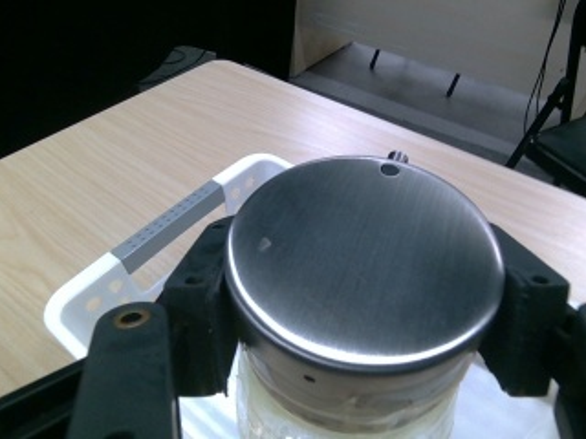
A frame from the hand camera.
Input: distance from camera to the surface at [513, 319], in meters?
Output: Approx. 0.070 m.
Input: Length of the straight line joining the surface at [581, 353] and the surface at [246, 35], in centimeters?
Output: Approx. 137.4 cm.
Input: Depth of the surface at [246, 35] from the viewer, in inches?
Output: Approx. 50.3 in.
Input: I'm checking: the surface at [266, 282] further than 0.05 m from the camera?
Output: Yes.
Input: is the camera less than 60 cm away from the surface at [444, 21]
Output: No.
